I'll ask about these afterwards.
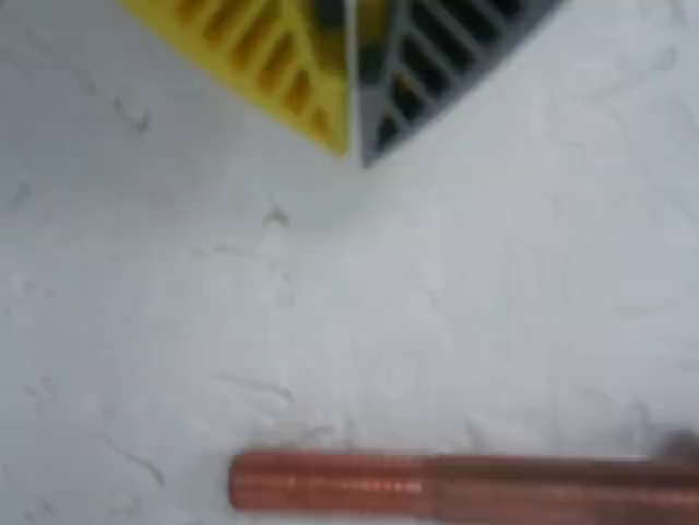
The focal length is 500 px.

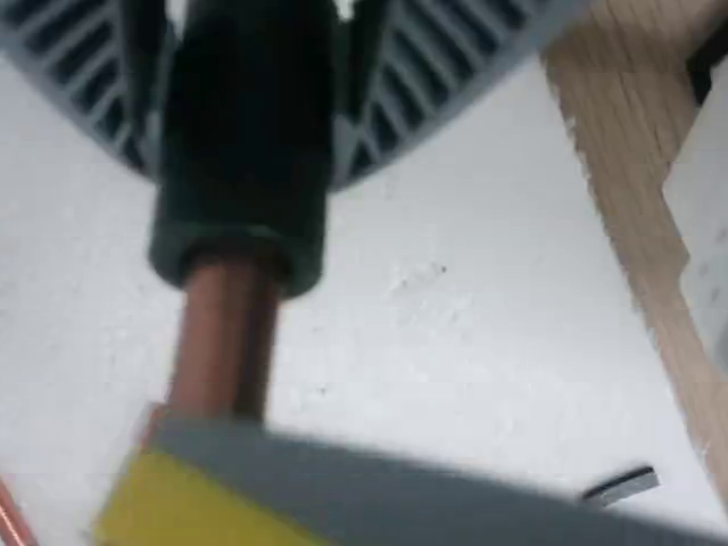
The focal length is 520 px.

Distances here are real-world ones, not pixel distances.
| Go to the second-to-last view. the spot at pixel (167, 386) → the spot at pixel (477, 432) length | 94 mm. |
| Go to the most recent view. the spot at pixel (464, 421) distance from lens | 261 mm. |
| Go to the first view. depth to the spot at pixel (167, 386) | 152 mm. |
